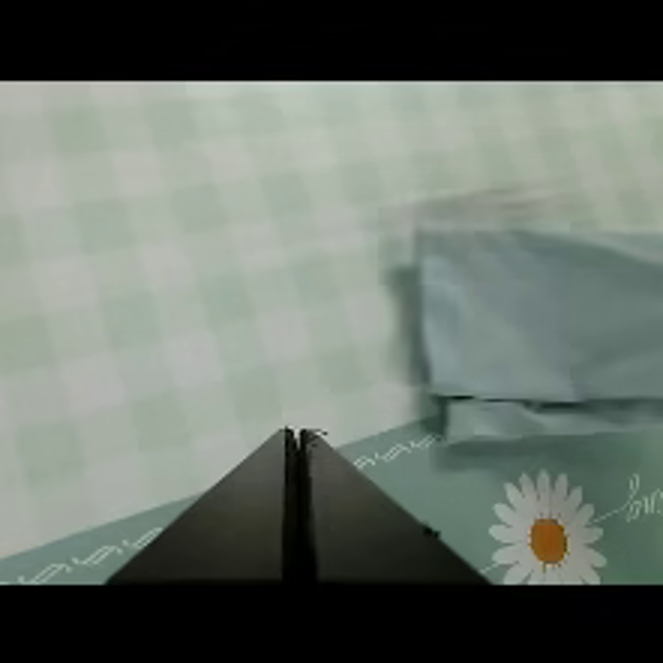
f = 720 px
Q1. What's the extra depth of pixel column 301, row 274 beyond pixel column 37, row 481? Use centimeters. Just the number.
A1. 12.3

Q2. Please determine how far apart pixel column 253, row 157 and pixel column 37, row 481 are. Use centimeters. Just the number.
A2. 31.6

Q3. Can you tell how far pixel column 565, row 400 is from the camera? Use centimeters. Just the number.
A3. 66.9

